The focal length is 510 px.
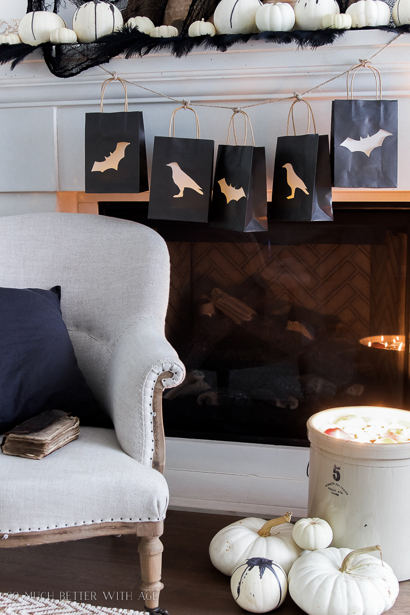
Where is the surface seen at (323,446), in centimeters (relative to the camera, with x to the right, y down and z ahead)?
(29, 34, 125)

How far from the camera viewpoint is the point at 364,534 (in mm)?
1203

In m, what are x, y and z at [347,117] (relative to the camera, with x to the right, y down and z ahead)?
(0.38, -0.51, 1.39)

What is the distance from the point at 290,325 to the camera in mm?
1792

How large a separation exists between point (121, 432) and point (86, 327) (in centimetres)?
42

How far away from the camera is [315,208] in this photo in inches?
55.3

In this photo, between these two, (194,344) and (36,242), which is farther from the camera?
(194,344)

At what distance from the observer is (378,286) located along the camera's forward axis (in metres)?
1.73

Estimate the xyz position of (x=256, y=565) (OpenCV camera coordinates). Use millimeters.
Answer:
(116, 576, 1149)

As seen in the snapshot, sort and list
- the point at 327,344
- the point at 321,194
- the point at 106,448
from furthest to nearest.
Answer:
the point at 327,344 > the point at 321,194 > the point at 106,448

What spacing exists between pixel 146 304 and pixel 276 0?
3.36ft

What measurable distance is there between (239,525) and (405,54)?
1.35 meters

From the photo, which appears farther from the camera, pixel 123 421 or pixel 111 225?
pixel 111 225

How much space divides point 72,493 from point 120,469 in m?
0.10

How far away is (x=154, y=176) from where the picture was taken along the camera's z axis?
4.87ft

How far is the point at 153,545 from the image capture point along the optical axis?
1.01 metres

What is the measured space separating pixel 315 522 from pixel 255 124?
1.12 meters

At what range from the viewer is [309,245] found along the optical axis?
175 centimetres

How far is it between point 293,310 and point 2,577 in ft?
3.81

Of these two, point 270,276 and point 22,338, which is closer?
point 22,338

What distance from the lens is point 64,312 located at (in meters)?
1.44

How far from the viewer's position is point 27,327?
1229mm

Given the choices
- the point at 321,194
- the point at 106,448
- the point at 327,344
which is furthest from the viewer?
the point at 327,344
